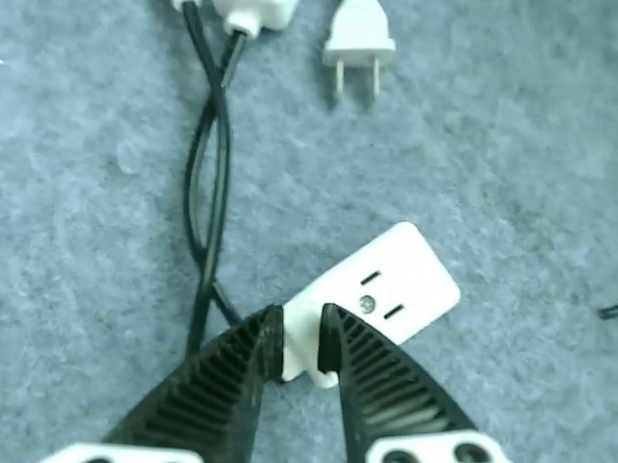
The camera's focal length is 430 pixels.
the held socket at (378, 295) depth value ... 0.130 m
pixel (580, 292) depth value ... 0.146 m
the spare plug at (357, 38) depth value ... 0.144 m
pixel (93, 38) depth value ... 0.155 m
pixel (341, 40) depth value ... 0.144 m
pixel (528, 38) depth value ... 0.157 m
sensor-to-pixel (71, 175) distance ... 0.151 m
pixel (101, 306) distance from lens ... 0.144 m
